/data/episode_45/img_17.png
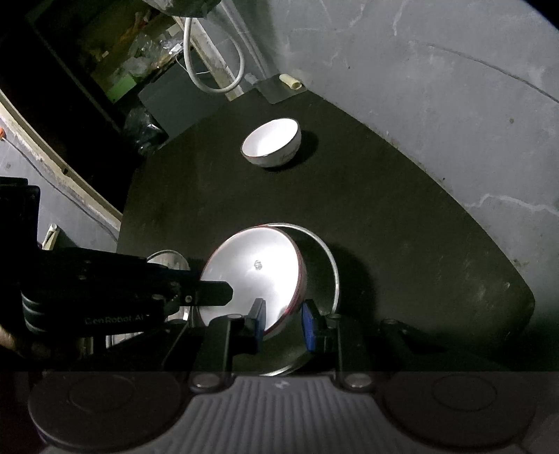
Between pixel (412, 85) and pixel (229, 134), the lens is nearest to pixel (412, 85).
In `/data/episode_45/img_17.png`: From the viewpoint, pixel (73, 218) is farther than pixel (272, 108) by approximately 0.381 m.
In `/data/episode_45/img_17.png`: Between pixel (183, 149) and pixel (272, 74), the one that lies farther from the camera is pixel (272, 74).
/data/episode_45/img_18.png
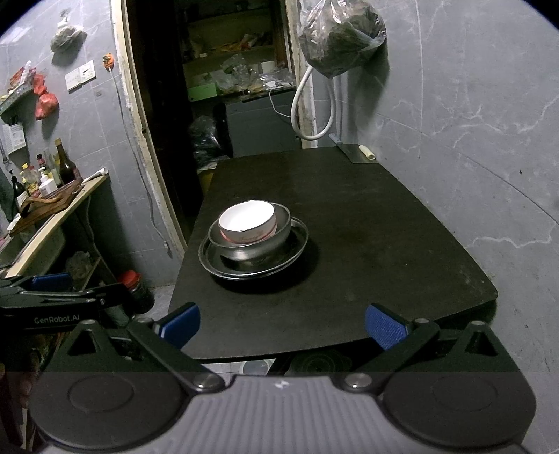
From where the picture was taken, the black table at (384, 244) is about 0.400 m away.
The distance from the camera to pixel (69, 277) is 0.221 m.
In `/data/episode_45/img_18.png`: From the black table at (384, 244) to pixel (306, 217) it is 0.159 m.
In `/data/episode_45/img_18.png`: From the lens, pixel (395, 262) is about 0.364 m away.
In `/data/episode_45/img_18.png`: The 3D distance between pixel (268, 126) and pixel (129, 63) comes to 0.841 m.
